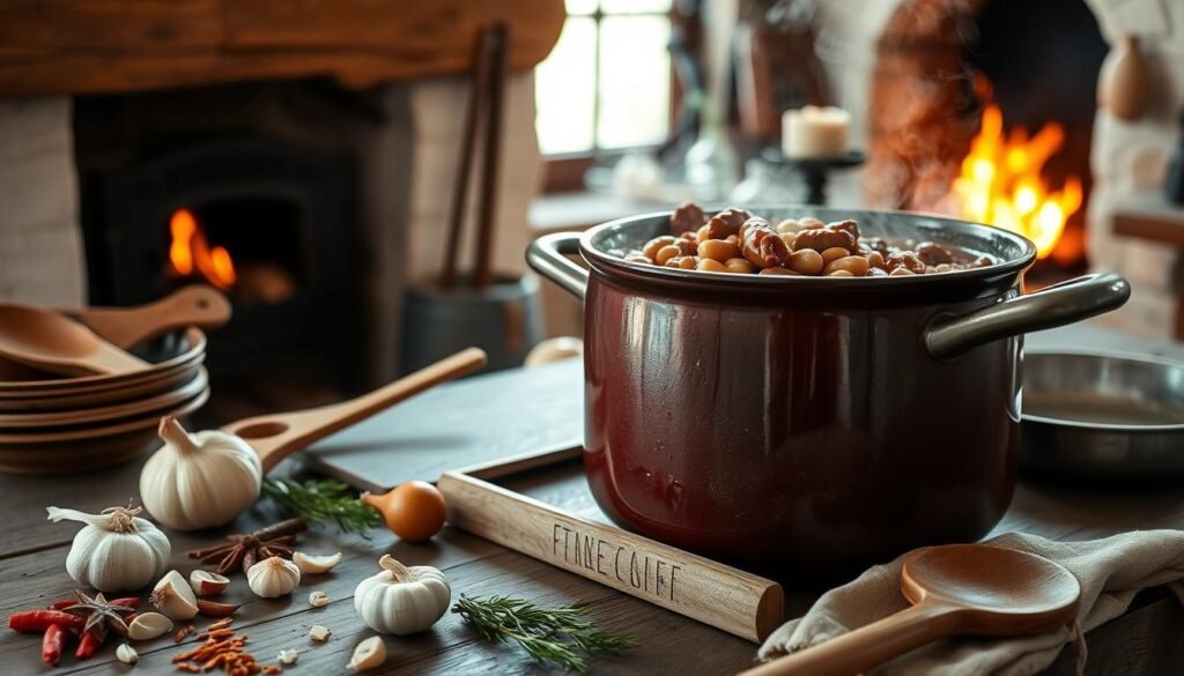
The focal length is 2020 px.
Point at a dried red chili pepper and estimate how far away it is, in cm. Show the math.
Pixel: (43, 621)
Endpoints: (8, 622), (86, 619)
Size in pixels = √((86 − 8)² + (622 − 619)²) = 78 px
Real size ≈ 4.3 cm
Distance = focal length × real size ÷ size in pixels = 2020 × 4.3 ÷ 78 = 111.4 cm
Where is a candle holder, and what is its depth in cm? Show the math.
Pixel: (816, 170)
Endpoints: (761, 157), (866, 160)
Size in pixels = √((866 − 761)² + (160 − 157)²) = 105 px
Real size ≈ 10.8 cm
Distance = focal length × real size ÷ size in pixels = 2020 × 10.8 ÷ 105 = 207.8 cm
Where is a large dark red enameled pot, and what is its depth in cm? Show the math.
Pixel: (806, 392)
Endpoints: (589, 396), (1129, 292)
Size in pixels = √((1129 − 589)² + (396 − 292)²) = 550 px
Real size ≈ 31.0 cm
Distance = focal length × real size ÷ size in pixels = 2020 × 31.0 ÷ 550 = 113.9 cm
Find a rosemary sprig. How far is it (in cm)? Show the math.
Pixel: (324, 503)
Endpoints: (263, 484), (382, 521)
Size in pixels = √((382 − 263)² + (521 − 484)²) = 125 px
Real size ≈ 7.9 cm
Distance = focal length × real size ÷ size in pixels = 2020 × 7.9 ÷ 125 = 127.7 cm
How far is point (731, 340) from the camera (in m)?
1.12
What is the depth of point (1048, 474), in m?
1.33
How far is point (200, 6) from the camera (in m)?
2.25
